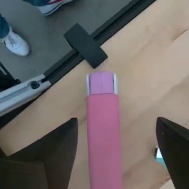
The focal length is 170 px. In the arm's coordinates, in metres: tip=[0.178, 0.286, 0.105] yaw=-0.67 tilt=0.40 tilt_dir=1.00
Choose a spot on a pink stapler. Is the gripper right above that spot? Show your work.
Pink stapler: pixel (104, 130)
Spot straight below the gripper: (115, 115)
Error right in the image: about -0.011 m
Error up in the image: about -0.017 m
Image right, in the arm's axes = (cos(yaw), sin(yaw)) = (cos(-0.67), sin(-0.67)) = (0.784, -0.621)
Image up, in the arm's axes = (-sin(yaw), cos(yaw)) = (0.621, 0.784)
Move = error right * image right + error up * image up = -0.011 * (0.784, -0.621) + (-0.017) * (0.621, 0.784) = (-0.019, -0.006) m
New position = tip + move = (0.178, 0.286) + (-0.019, -0.006) = (0.159, 0.280) m
Distance to move = sqrt((-0.019)^2 + (-0.006)^2) = 0.01992 m
Lined up (within 0.02 m)? 0.01992 < 0.02, so yes
